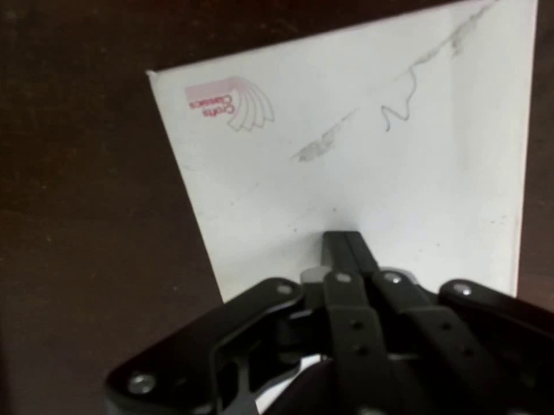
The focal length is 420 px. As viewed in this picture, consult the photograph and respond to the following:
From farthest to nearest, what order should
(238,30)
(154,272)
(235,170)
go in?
1. (154,272)
2. (235,170)
3. (238,30)

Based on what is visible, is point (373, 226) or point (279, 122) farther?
point (373, 226)

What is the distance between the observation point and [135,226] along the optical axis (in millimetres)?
169

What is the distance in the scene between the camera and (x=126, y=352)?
0.200 metres

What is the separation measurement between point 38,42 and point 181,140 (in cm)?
5.5

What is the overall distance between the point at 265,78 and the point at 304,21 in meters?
0.022

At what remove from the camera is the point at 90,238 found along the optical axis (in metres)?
0.170

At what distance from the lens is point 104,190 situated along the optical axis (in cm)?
16.1

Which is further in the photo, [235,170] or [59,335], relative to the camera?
[59,335]

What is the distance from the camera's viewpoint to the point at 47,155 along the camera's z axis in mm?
154

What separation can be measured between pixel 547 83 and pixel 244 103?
4.18 inches

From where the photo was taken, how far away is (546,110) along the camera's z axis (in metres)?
0.156

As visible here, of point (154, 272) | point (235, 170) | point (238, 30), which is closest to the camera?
point (238, 30)

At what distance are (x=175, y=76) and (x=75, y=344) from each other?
0.135 m

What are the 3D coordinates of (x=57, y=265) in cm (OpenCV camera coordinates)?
(-9.2, 2.4, 17.5)

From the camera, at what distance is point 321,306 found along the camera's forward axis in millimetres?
122

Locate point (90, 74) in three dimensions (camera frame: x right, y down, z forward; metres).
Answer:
(-0.063, -0.045, 0.142)

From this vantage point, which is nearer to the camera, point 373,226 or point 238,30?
point 238,30

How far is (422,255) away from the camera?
180 mm

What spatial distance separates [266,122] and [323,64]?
28 mm

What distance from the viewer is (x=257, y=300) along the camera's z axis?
0.114 meters

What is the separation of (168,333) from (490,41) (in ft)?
0.574

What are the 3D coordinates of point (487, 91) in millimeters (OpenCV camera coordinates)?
(74, -41, 151)
